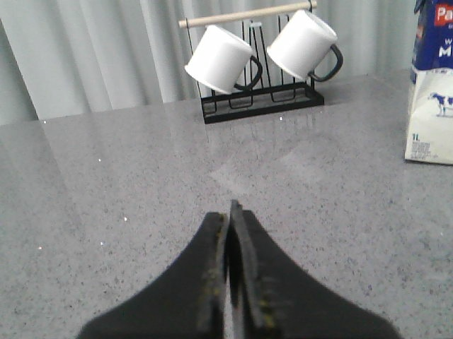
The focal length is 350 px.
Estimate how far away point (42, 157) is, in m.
0.597
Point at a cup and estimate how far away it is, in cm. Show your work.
Position in the image: (302, 44)
Opposite edges: (290, 74), (329, 26)
Apparent span = √((329 − 290)² + (74 − 26)²) = 62 px
True span ≈ 10.2 cm
Depth = focal length × true span / apparent span = 350 × 10.2 / 62 = 57.6 cm
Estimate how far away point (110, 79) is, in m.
0.773
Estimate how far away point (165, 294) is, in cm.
6.7
